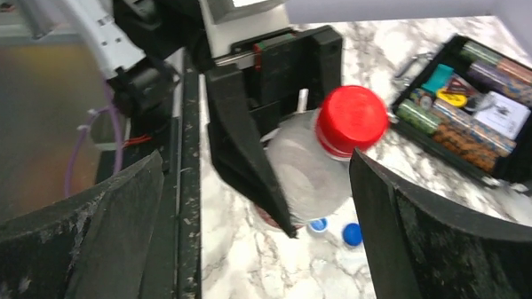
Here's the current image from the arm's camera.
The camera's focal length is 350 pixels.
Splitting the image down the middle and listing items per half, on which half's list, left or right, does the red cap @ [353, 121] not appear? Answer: left
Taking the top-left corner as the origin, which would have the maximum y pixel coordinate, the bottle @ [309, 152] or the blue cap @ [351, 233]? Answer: the blue cap
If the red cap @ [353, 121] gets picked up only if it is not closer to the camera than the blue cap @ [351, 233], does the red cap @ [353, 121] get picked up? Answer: no
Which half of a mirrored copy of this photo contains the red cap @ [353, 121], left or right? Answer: left
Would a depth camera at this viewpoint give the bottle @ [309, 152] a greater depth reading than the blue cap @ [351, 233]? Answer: no
